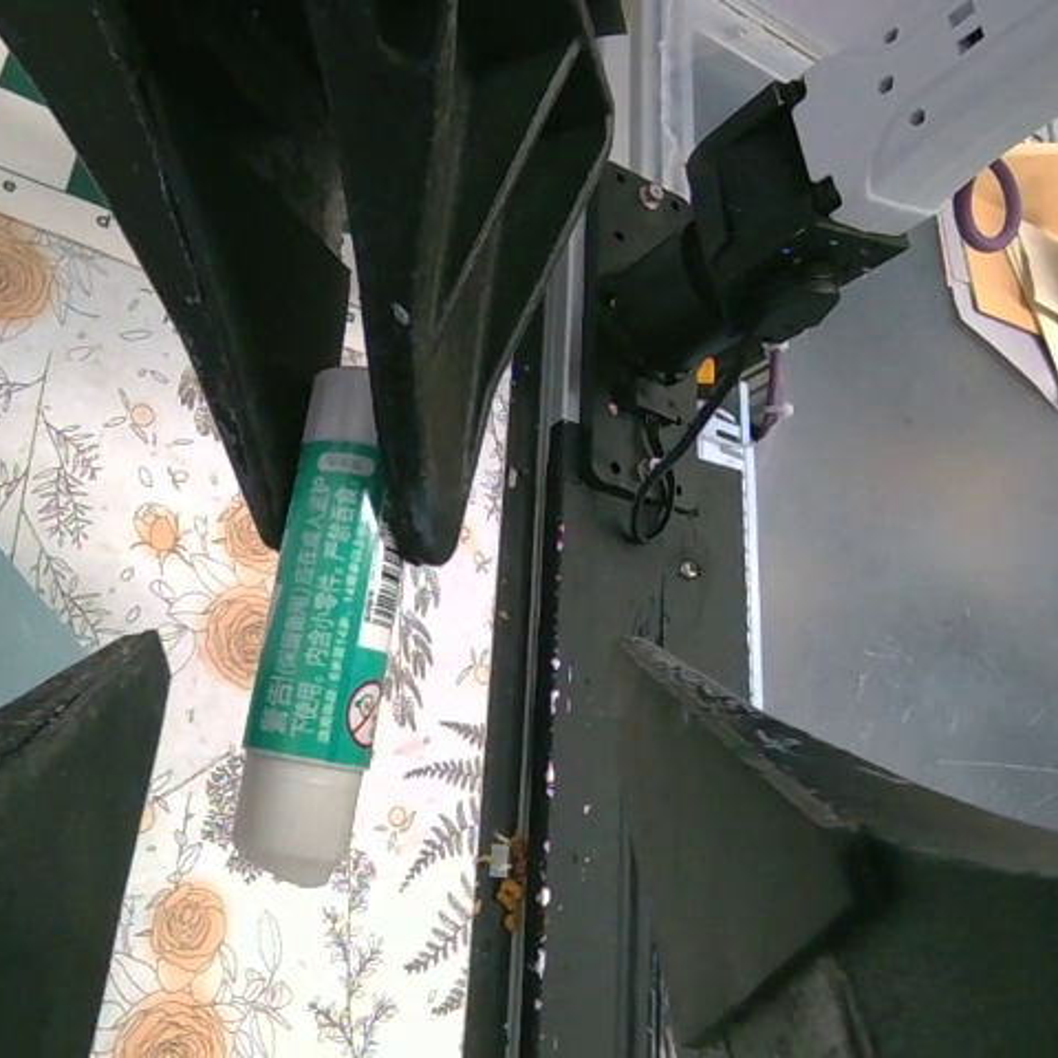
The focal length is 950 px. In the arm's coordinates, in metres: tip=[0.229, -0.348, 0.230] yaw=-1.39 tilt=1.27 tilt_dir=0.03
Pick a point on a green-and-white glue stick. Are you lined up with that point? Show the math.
Green-and-white glue stick: pixel (338, 563)
Going straight down, the gripper lands at: (378, 658)
Gap right in the picture ≈ -0.010 m
Gap up in the picture ≈ 0.011 m
Picture right, in the arm's axes = (cos(yaw), sin(yaw)) = (cos(-1.39), sin(-1.39)) = (0.180, -0.984)
Picture up, in the arm's axes = (-sin(yaw), cos(yaw)) = (0.984, 0.180)
Move = gap right × picture right + gap up × picture up = -0.010 × (0.180, -0.984) + 0.011 × (0.984, 0.180) = (0.009, 0.012) m
Target = tip + move = (0.229, -0.348) + (0.009, 0.012) = (0.238, -0.336) m
Length of the move = √(0.009² + 0.012²) = 0.015 m
Lined up (within 0.02 m)? 0.015 < 0.02, so yes
